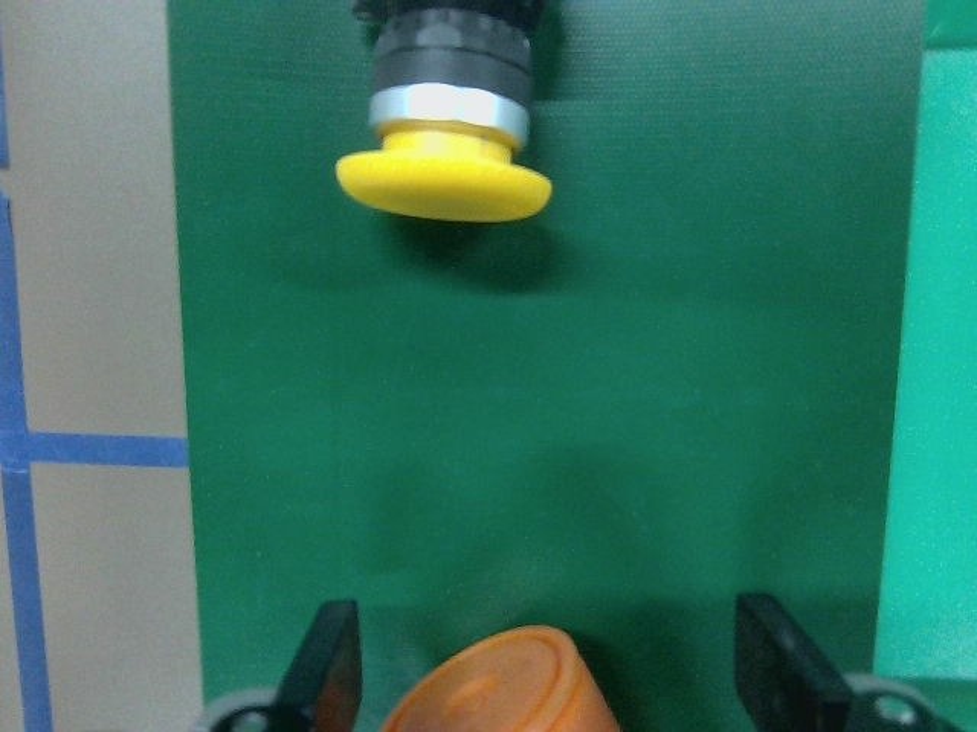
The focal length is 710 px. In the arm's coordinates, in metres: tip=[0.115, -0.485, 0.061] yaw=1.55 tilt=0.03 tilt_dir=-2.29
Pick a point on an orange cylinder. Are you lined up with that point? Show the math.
Orange cylinder: pixel (524, 679)
Where the gripper would land: (543, 621)
Gap right in the picture: about -0.004 m
Gap up in the picture: about 0.002 m
Picture right, in the arm's axes = (cos(yaw), sin(yaw)) = (cos(1.55), sin(1.55)) = (0.021, 1.000)
Picture up, in the arm's axes = (-sin(yaw), cos(yaw)) = (-1.000, 0.021)
Move = gap right * picture right + gap up * picture up = -0.004 * (0.021, 1.000) + 0.002 * (-1.000, 0.021) = (-0.002, -0.004) m
Target = tip + move = (0.115, -0.485) + (-0.002, -0.004) = (0.113, -0.489) m
Distance to move = sqrt((-0.002)^2 + (-0.004)^2) = 0.004 m
Lined up (within 0.02 m)? 0.004 < 0.02, so yes
